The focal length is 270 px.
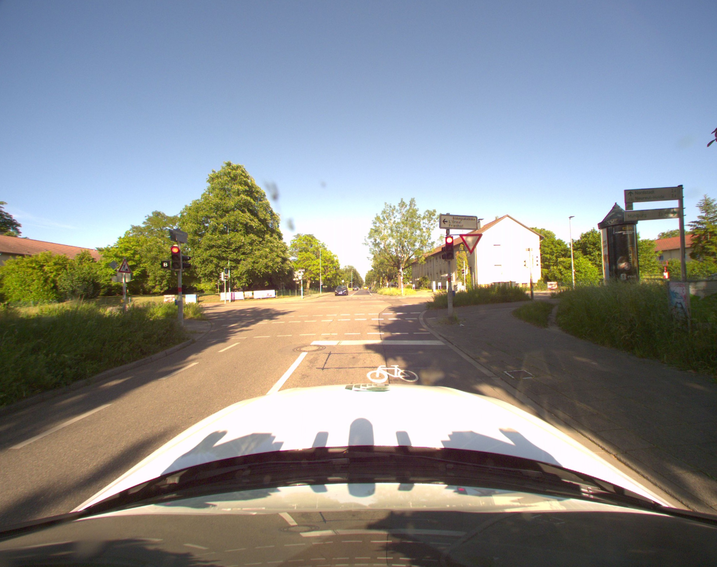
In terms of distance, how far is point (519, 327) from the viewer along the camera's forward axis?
786 centimetres

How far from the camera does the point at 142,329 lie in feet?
21.9

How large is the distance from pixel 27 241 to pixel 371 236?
52988mm

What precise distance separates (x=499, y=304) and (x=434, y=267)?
1664 inches

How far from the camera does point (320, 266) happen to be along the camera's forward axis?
171 ft

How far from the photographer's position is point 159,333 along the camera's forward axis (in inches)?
267

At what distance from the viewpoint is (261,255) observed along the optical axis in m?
29.2

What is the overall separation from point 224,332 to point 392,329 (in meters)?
5.98

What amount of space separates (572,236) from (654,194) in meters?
32.9

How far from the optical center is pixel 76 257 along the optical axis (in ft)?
138

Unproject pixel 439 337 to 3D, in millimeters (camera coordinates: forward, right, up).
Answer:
(7448, 2111, -1532)

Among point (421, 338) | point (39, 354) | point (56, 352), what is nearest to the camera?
point (39, 354)

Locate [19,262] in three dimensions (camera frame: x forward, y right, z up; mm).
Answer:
(30413, -39005, 2186)

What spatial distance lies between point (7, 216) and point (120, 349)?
79968 mm

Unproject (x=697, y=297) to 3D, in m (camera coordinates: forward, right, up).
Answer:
(4.87, 6.06, -0.27)

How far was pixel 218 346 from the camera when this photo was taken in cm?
723

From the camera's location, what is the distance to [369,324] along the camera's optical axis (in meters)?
9.94

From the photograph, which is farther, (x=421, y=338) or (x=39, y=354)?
(x=421, y=338)

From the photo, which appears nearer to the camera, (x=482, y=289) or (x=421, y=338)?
(x=421, y=338)

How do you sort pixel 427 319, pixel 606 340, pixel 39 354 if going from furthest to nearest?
pixel 427 319 → pixel 606 340 → pixel 39 354

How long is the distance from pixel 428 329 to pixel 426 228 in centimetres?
3116

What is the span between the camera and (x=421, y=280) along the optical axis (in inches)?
1824

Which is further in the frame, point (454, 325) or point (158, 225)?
point (158, 225)
